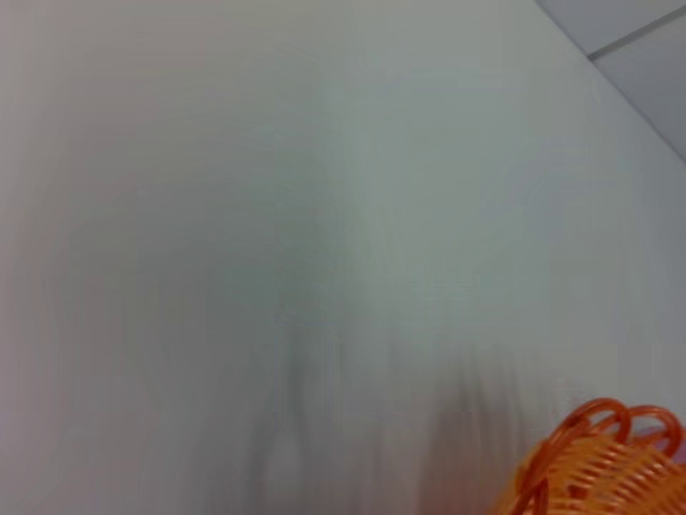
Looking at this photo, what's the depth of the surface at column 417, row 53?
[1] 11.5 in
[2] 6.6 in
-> 1
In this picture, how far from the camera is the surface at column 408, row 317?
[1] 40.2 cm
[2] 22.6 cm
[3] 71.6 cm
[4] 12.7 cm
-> 2
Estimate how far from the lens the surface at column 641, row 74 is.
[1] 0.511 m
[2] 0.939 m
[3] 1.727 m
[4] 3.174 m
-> 1
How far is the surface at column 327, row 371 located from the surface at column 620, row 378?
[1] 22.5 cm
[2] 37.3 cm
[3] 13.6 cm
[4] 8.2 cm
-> 1
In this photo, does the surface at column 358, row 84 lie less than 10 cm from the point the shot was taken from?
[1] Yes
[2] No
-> 2
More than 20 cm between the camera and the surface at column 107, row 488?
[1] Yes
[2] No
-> 2
